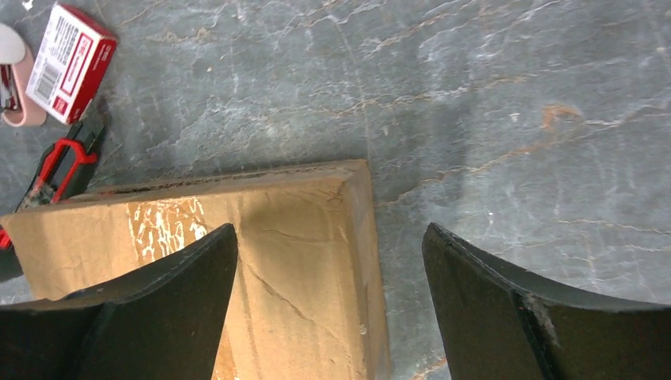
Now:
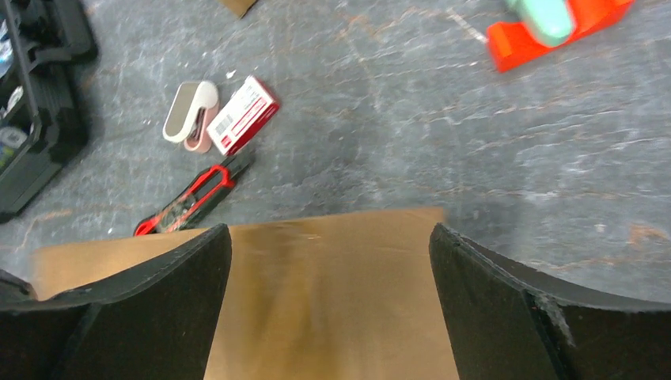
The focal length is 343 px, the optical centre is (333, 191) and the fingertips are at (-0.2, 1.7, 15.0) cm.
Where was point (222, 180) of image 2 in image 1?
[77, 156]
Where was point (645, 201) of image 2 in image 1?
[556, 77]
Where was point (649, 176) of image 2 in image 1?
[558, 47]
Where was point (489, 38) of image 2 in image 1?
out of view
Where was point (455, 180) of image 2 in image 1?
[355, 95]
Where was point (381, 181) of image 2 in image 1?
[272, 114]
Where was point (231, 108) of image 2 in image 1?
[47, 56]
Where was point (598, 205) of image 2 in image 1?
[511, 91]
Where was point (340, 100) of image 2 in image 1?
[192, 16]
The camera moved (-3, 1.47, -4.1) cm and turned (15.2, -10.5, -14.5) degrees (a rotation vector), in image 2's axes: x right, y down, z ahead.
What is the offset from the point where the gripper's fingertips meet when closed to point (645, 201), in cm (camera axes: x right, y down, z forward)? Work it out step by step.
Match in image 1: (556, 77)
Lens distortion: small
With the camera's turn undone = (556, 77) rotated by (-15.2, 10.5, 14.5) degrees = (662, 235)
Parallax in y = 235 − 201 = 34 px
Pixels from centre = 235 − 191 = 44 px
Depth = (focal length × move down − pixels from centre × move ahead) / parallax = (343 × 1.47 − 44 × (-4.1)) / 34 = (504.21 − (-180.4)) / 34 = 684.61 / 34 = 20.1 cm
Right of the camera ≈ 18.5 cm
Down from the camera ≈ 0.6 cm
From the fingertips = (right, down, depth) − fingertips = (18.5, 0.6, 20.1) − (-0.2, 1.7, 15.0) = (18.7, -1.1, 5.1) cm
Between the fingers? no
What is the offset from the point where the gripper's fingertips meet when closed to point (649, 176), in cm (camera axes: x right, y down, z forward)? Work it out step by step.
Match in image 1: (558, 47)
Lens distortion: small
With the camera's turn undone = (558, 47) rotated by (-15.2, 10.5, 14.5) degrees = (666, 204)
Parallax in y = 204 − 176 = 28 px
Pixels from centre = 204 − 191 = 13 px
Depth = (focal length × move down − pixels from centre × move ahead) / parallax = (343 × 1.47 − 13 × (-4.1)) / 28 = (504.21 − (-53.3)) / 28 = 557.51 / 28 = 19.9 cm
Right of the camera ≈ 18.5 cm
Down from the camera ≈ -0.8 cm
From the fingertips = (right, down, depth) − fingertips = (18.5, -0.8, 19.9) − (-0.2, 1.7, 15.0) = (18.7, -2.5, 4.9) cm
Between the fingers? no
